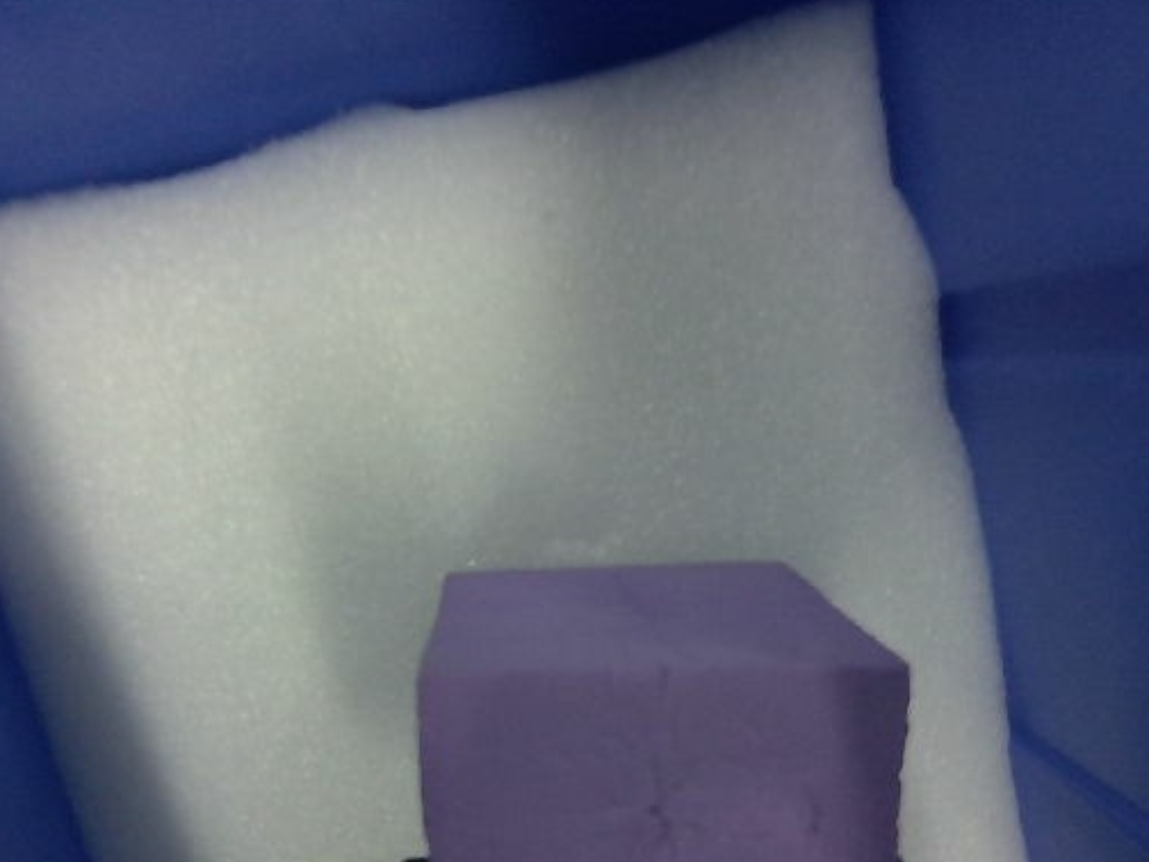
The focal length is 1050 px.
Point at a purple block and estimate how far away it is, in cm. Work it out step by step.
Location: (662, 806)
Edge pixels: (425, 820), (897, 820)
Size in the image = 897 − 425 = 472 px
Physical size ≈ 5.7 cm
Depth = focal length × physical size ÷ size in the image = 1050 × 5.7 ÷ 472 = 12.7 cm
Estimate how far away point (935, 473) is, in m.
0.201
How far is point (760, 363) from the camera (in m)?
0.200
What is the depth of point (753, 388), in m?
0.200
